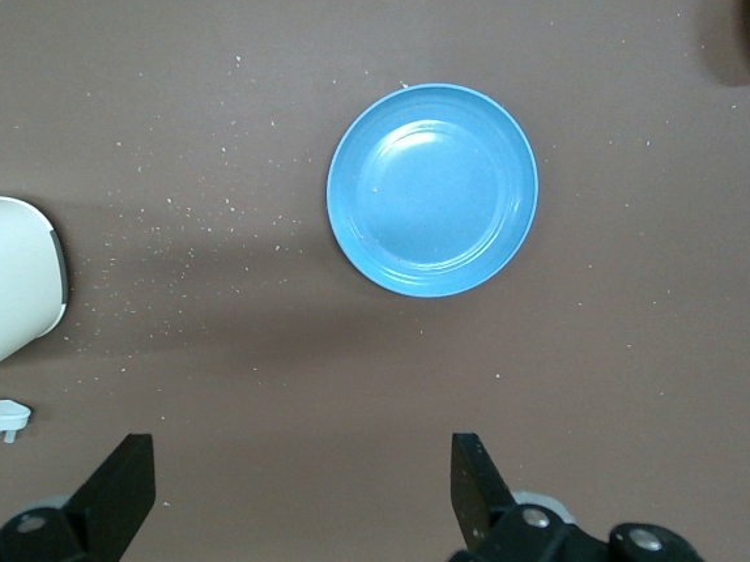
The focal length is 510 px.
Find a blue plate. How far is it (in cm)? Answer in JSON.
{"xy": [431, 190], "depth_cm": 48.8}
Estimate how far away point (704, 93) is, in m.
0.499
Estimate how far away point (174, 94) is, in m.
0.460
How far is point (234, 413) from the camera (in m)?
0.525
